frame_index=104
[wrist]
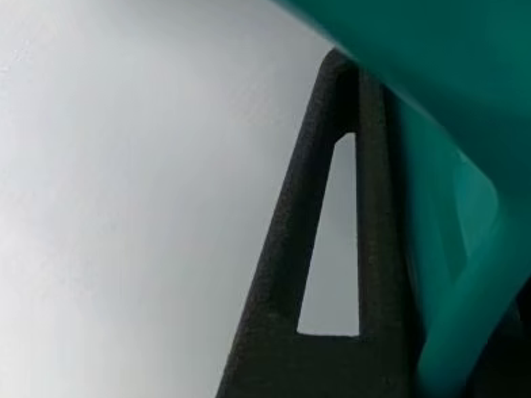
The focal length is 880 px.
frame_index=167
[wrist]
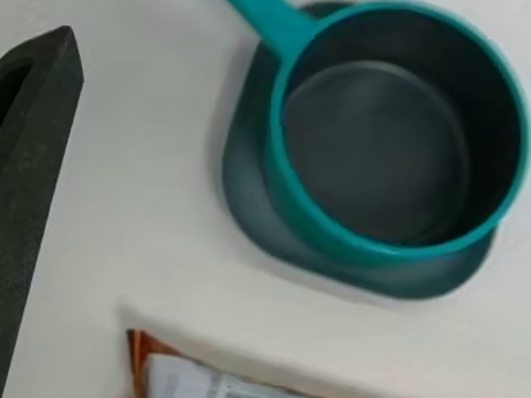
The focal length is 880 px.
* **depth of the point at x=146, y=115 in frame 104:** 16.5 centimeters
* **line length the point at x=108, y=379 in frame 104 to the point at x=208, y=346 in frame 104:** 2.3 centimeters
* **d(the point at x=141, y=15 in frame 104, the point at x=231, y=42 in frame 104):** 1.6 centimeters
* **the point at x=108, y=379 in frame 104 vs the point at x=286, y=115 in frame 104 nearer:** the point at x=286, y=115 in frame 104
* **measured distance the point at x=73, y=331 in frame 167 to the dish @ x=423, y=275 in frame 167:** 15.3 centimeters
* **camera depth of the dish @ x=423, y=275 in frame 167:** 38.1 centimeters
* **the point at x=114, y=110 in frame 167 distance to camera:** 41.8 centimeters
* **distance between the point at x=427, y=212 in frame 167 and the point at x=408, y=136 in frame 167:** 3.9 centimeters
